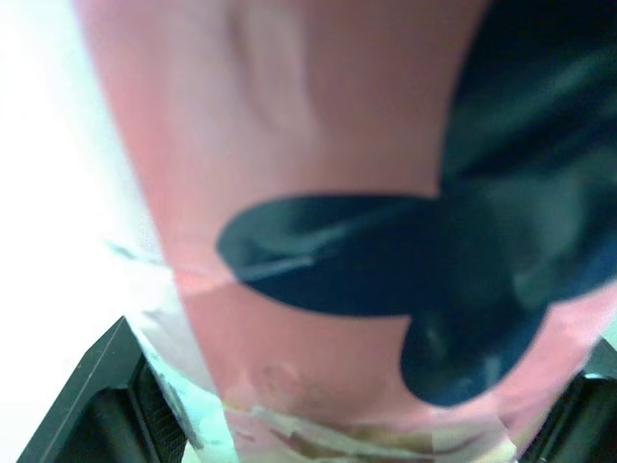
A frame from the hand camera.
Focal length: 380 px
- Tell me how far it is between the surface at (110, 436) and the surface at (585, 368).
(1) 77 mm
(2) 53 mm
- 1
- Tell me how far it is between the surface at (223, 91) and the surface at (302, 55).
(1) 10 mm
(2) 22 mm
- 1
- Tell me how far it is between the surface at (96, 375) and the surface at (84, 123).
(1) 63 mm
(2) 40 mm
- 2
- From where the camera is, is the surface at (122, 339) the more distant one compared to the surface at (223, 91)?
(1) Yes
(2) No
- 1
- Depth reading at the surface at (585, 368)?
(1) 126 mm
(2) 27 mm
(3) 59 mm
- 3
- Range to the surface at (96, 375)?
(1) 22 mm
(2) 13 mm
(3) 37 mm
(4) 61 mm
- 4
